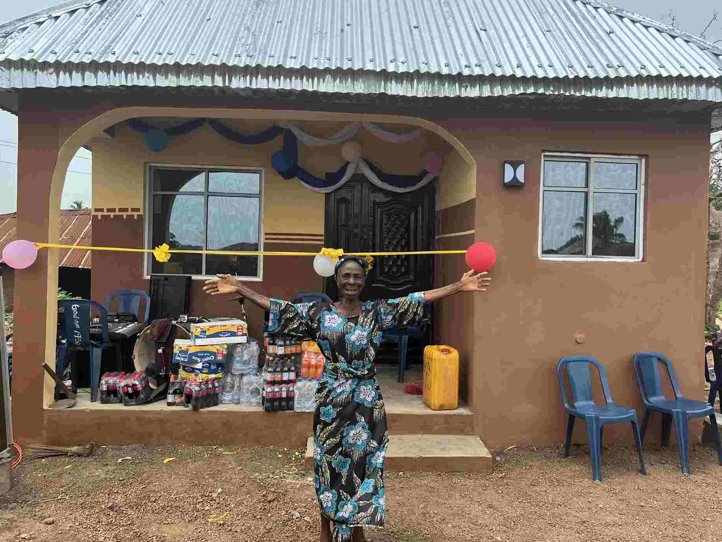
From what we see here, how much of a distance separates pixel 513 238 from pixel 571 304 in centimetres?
87

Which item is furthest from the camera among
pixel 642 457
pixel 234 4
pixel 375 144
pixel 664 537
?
pixel 375 144

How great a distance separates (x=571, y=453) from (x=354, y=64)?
413 centimetres

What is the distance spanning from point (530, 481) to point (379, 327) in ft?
7.59

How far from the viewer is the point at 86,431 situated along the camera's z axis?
15.2 ft

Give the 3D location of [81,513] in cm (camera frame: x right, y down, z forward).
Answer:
(-201, 174, 358)

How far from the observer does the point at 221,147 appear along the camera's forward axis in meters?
6.66

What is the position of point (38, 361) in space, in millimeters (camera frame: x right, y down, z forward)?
(-3006, 845, 4634)

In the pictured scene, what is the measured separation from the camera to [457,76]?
14.0 ft

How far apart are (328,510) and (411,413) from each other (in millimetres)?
1948

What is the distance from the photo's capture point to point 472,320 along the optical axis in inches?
190

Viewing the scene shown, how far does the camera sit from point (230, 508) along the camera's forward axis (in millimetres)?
3666

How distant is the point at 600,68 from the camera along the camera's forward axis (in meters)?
4.40

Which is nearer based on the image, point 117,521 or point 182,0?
point 117,521

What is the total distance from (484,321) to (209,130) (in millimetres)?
4403

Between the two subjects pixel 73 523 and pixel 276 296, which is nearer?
pixel 73 523

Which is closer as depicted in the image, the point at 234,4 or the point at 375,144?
the point at 234,4

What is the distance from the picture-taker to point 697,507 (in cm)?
381

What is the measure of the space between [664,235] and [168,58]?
4.94m

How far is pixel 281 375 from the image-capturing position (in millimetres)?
4752

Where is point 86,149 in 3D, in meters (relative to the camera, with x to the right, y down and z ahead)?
(-3.89, -1.73, 7.03)

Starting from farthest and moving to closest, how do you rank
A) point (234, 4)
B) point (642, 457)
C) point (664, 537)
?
point (234, 4) → point (642, 457) → point (664, 537)

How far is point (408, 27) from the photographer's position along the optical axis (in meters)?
5.07
